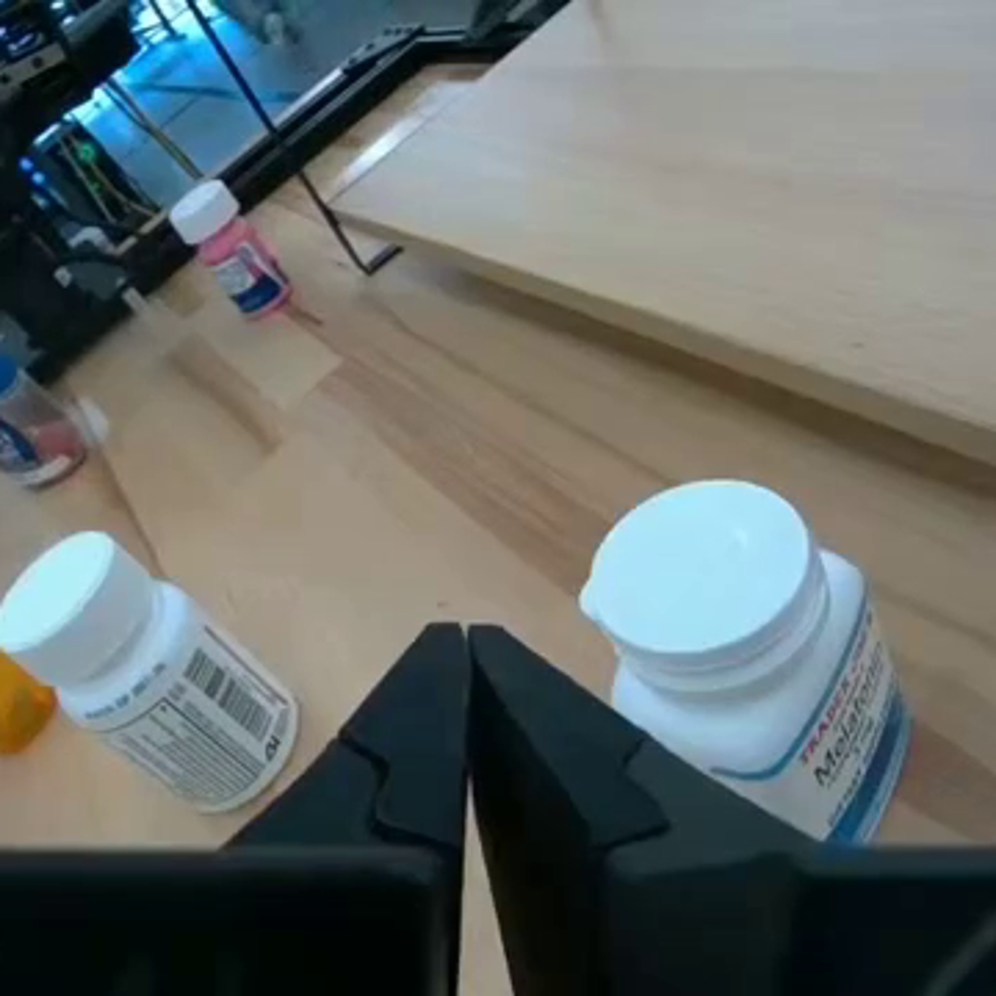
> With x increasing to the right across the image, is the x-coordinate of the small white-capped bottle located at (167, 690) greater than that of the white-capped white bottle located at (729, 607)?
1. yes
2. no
2.
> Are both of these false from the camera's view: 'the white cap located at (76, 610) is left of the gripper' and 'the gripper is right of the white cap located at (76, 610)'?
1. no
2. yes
1.
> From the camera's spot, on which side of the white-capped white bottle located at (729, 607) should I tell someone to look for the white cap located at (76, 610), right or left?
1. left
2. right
1.
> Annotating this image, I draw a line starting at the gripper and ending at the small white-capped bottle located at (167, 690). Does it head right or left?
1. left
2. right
1.
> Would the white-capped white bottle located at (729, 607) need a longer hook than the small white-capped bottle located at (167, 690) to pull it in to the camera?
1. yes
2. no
2.
